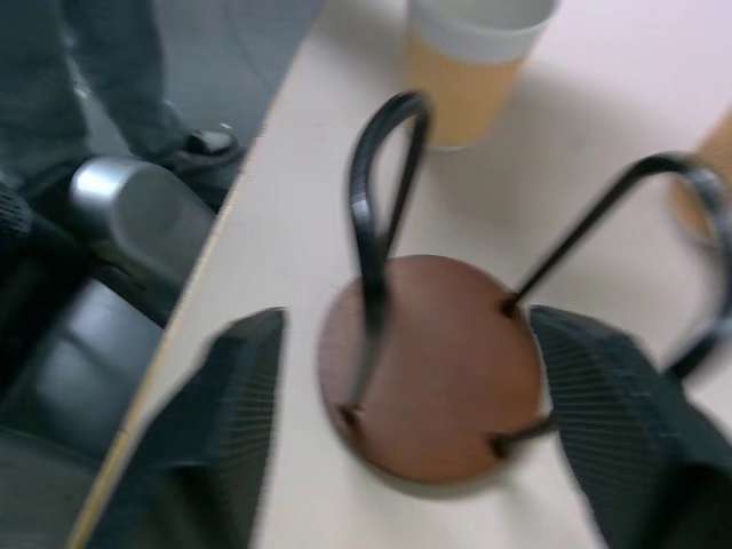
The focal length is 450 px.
Depth of the point at (371, 86) from the viewer, in cm? Roughly is fine.
29 centimeters
Find the distance between the point at (60, 482) and the camera. Answer in cm. Roughly is fine.
32 centimeters
Distance of the point at (423, 270) from the lens, in cm? Roughly is fine.
22 centimeters
depth check: the point at (379, 89) beyond the point at (138, 120)?
No
What distance is there between the point at (423, 270) and the point at (379, 89), in cm? Roughly is fine.
14 centimeters
Compare the depth of the point at (230, 303) and the point at (55, 180). Which is farther?
The point at (55, 180)
